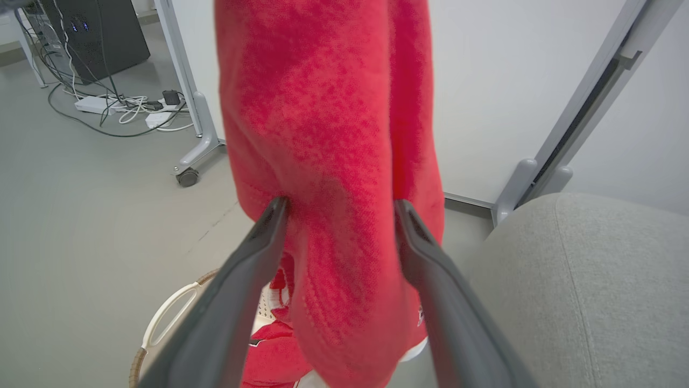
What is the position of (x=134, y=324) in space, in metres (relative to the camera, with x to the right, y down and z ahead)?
(-0.433, 0.279, 0.528)

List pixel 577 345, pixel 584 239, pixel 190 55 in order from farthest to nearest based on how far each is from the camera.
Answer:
pixel 190 55 → pixel 584 239 → pixel 577 345

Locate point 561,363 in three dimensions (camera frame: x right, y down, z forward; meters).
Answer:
(0.205, 0.161, 0.231)

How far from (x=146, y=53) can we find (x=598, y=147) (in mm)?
2304

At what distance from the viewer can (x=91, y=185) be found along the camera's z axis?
0.820 meters

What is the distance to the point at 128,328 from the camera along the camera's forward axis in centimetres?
52.2

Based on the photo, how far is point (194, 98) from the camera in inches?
32.12

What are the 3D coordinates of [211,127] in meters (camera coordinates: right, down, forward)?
(-0.443, -0.214, 0.884)

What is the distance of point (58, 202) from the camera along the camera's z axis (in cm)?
76.0

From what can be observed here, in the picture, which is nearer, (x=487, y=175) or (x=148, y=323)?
(x=148, y=323)

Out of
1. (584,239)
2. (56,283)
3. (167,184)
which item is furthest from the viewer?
(167,184)

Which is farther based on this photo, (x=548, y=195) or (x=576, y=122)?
(x=576, y=122)

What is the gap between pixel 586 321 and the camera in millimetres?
241

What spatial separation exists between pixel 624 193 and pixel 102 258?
128.4cm

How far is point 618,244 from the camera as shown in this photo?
292 millimetres

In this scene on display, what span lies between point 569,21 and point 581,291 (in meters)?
0.466

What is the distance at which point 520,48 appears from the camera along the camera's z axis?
49.0cm

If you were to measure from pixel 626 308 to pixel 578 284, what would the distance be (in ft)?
0.141

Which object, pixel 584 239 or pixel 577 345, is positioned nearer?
pixel 577 345

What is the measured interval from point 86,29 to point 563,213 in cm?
189.4

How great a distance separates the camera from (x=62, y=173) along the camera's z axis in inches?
33.62

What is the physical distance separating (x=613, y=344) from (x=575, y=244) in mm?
124

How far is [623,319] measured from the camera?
0.230 meters
